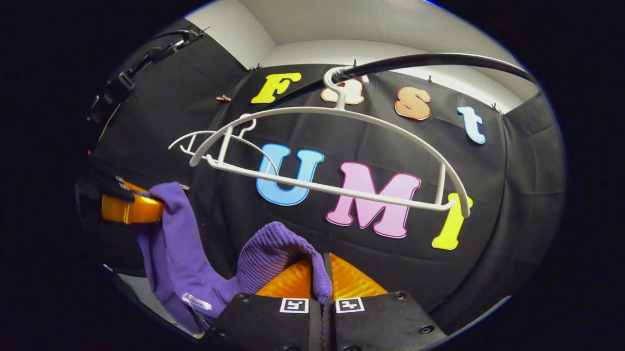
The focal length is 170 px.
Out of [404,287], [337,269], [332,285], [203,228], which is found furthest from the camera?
[203,228]

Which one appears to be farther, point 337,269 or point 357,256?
point 357,256

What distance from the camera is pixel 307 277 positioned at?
0.09 m

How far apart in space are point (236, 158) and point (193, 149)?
0.36 meters

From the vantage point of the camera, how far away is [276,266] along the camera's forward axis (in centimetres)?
11.8

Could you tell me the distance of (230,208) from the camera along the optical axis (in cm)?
85.4

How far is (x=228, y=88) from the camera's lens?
3.086 ft

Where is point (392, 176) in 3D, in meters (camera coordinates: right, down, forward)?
(0.329, 0.002, 0.633)

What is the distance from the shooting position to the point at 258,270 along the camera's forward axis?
11.8 centimetres

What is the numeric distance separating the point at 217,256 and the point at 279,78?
1.35m

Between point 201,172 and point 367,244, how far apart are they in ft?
3.31

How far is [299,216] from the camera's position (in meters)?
0.73

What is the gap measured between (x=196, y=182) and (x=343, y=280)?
3.533ft

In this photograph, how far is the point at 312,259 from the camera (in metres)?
0.11

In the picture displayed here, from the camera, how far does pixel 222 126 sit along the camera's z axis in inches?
35.95

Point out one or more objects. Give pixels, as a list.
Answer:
- bare white plastic hangers (329, 149)

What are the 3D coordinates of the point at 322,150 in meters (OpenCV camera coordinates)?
(0.046, -0.127, 0.732)

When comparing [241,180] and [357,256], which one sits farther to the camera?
[241,180]
